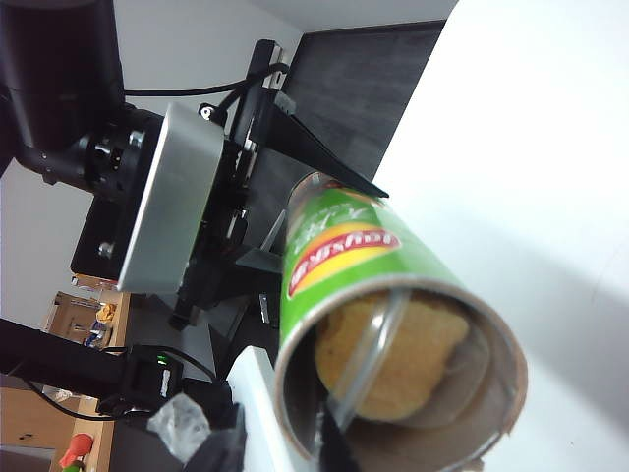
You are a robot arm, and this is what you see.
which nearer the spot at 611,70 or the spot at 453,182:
the spot at 611,70
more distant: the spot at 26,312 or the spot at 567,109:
the spot at 26,312
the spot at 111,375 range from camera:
50.7 cm
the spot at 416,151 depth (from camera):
53.1 cm
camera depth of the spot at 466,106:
47.6 cm
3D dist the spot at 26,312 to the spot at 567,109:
388.1 cm
